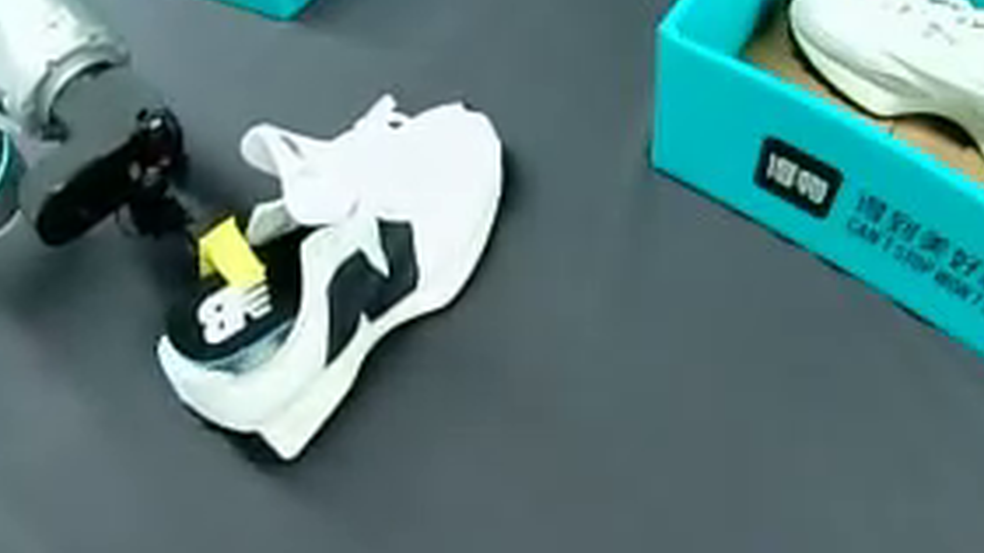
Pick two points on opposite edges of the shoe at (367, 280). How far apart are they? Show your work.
Real size ≈ 14.1 cm
Opposite edges: (246, 228), (435, 310)
Apparent size = √((435 − 246)² + (310 − 228)²) = 206 px
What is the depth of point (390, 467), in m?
0.476
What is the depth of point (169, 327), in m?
0.434
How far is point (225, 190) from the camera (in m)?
0.593
